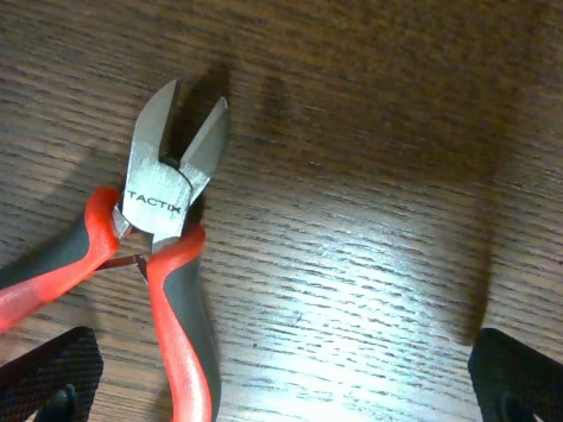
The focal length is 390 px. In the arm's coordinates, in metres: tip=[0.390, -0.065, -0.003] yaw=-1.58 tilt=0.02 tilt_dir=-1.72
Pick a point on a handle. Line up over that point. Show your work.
Handle: at (182, 325)
Spot straight below the gripper: (281, 329)
Offset right in the picture ≈ -0.022 m
Offset up in the picture ≈ 0.012 m
Picture right, in the arm's axes = (cos(yaw), sin(yaw)) = (cos(-1.58), sin(-1.58)) = (-0.009, -1.000)
Picture up, in the arm's axes = (-sin(yaw), cos(yaw)) = (1.000, -0.009)
Move = offset right × picture right + offset up × picture up = -0.022 × (-0.009, -1.000) + 0.012 × (1.000, -0.009) = (0.012, 0.022) m
New position = tip + move = (0.390, -0.065) + (0.012, 0.022) = (0.402, -0.043) m
Length of the move = √(0.012² + 0.022²) = 0.025 m
Lined up before moving (within 0.02 m)? 0.025 ≥ 0.02, so no
